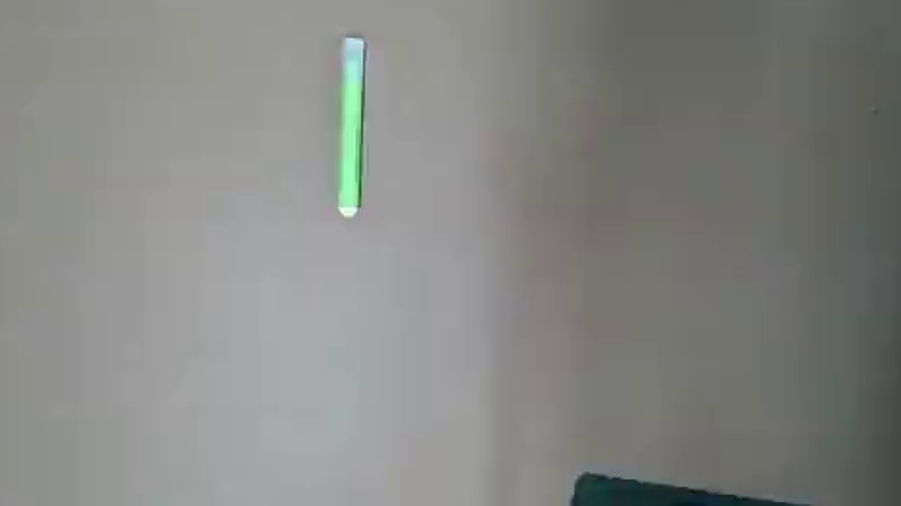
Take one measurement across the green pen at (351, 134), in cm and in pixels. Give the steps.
Real span ≈ 13.6 cm
Opposite edges: (349, 217), (354, 39)
Span in pixels = √((354 − 349)² + (217 − 39)²) = 178 px
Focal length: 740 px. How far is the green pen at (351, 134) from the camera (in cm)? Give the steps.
Depth = focal length × real span ÷ span in pixels = 740 × 13.6 ÷ 178 = 56.5 cm
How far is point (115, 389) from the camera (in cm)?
61.6
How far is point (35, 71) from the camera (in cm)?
57.5
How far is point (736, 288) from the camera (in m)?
0.58
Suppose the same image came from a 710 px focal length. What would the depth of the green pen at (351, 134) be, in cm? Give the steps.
Depth = focal length × real span ÷ span in pixels = 710 × 13.6 ÷ 178 = 54.2 cm
